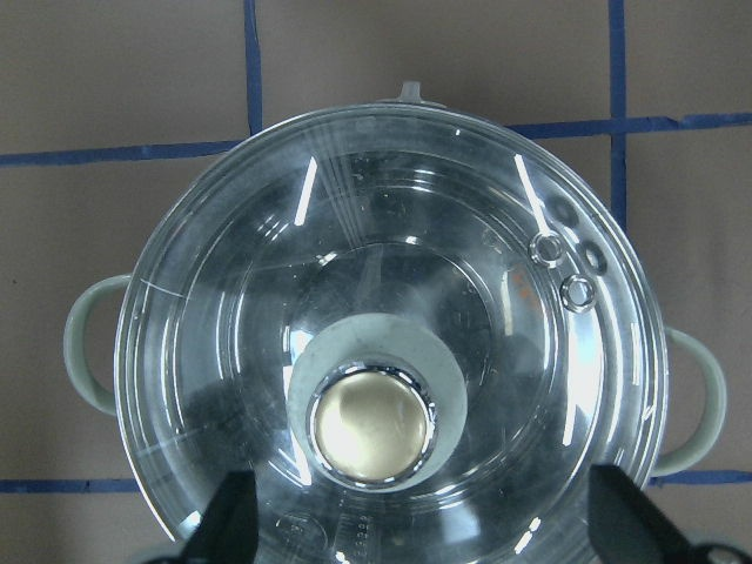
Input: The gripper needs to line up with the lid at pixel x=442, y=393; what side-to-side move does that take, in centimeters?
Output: right 1.0 cm
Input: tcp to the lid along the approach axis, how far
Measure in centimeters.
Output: 2.8 cm
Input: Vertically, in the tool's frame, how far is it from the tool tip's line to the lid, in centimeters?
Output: up 1.7 cm
